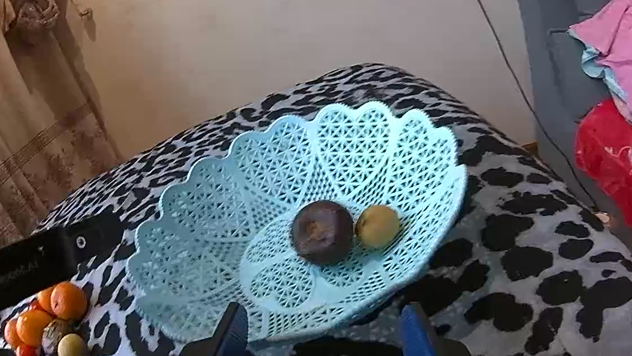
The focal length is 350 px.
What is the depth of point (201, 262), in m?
0.237
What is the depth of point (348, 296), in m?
0.197
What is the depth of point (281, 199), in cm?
29.0
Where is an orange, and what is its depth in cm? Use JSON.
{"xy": [68, 300], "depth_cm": 25.7}
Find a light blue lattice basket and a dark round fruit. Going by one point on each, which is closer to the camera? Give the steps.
Light blue lattice basket: pixel (216, 246), depth ≈ 25.7 cm
Dark round fruit: pixel (323, 226), depth ≈ 21.2 cm
Depths: 21.2 < 25.7
Answer: dark round fruit
